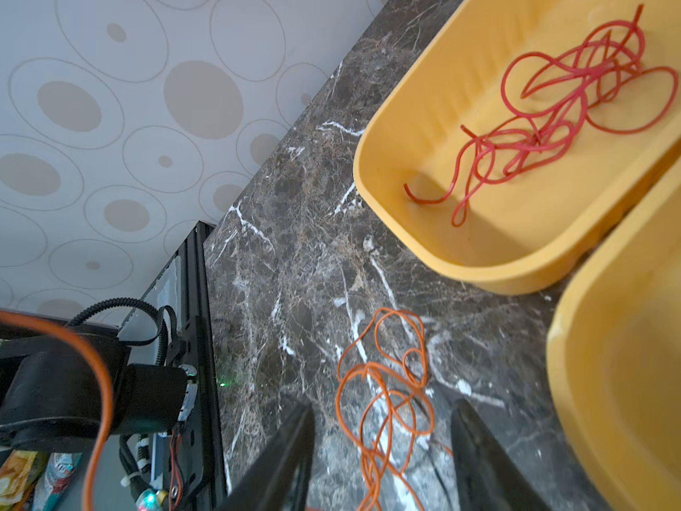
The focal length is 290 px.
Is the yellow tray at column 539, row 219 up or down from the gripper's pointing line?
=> up
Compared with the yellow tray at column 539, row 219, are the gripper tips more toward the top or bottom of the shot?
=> bottom
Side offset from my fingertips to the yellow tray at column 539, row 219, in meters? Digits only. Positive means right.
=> 0.101
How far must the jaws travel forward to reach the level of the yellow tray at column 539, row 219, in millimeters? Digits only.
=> 107
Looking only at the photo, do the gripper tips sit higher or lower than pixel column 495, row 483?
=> higher
